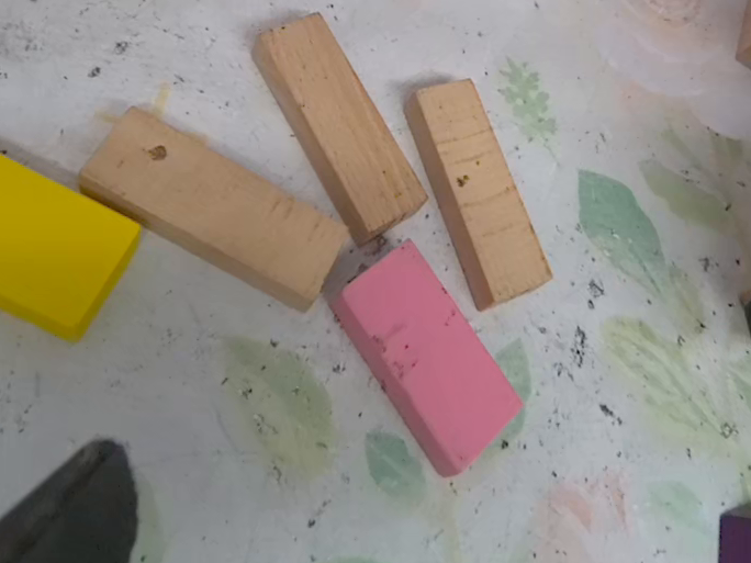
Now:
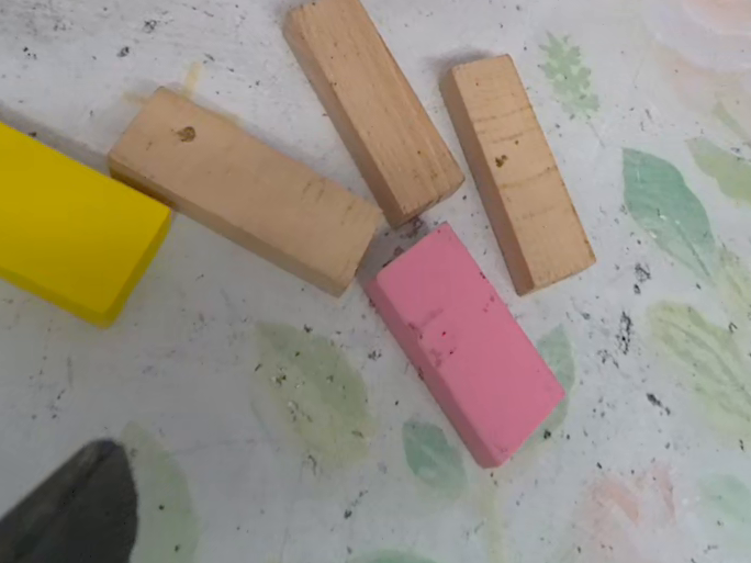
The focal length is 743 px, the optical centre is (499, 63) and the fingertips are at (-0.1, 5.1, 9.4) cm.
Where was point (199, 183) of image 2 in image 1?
[169, 201]
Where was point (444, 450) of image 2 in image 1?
[405, 460]
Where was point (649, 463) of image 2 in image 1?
[601, 471]
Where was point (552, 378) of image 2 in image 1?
[510, 389]
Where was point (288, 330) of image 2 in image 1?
[254, 345]
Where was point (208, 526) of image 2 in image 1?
[173, 536]
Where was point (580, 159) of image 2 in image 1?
[537, 179]
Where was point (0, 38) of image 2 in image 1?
out of view
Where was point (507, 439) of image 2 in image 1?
[467, 449]
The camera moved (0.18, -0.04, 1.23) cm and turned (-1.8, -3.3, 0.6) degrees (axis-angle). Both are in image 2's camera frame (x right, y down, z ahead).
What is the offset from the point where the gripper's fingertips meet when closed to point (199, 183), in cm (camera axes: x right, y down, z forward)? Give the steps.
In image 1: (169, 201)
Lens distortion: small
With the camera's turn undone = (169, 201) rotated by (1.8, 3.3, -0.6) degrees = (222, 177)
Shift in x = 222 - 199 = 23 px
Pixels from centre = 222 - 499 = -277 px
Depth = (focal length * move right - pixels from centre * move ahead) / shift = (743 * 0.18 - (-277) * 1.23) / 23 = (133.74 - (-340.71)) / 23 = 474.45 / 23 = 20.6 cm
Right of the camera: about -8.3 cm
Down from the camera: about 3.1 cm
Offset = (right, down, depth) - fingertips = (-8.3, 3.1, 20.6) - (-0.1, 5.1, 9.4) = (-8.2, -2.0, 11.2) cm
Would closing now pinch that exact spot? no
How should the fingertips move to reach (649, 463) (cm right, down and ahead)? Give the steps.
In image 1: (601, 471)
Lens distortion: small, but non-square pixels can throw off triangulation
Estimated depth: about 23.5 cm
Right of the camera: about 4.8 cm
Down from the camera: about 11.9 cm
Offset = (right, down, depth) - fingertips = (4.8, 11.9, 23.5) - (-0.1, 5.1, 9.4) = (4.9, 6.8, 14.1) cm
Would closing now pinch that exact spot? no
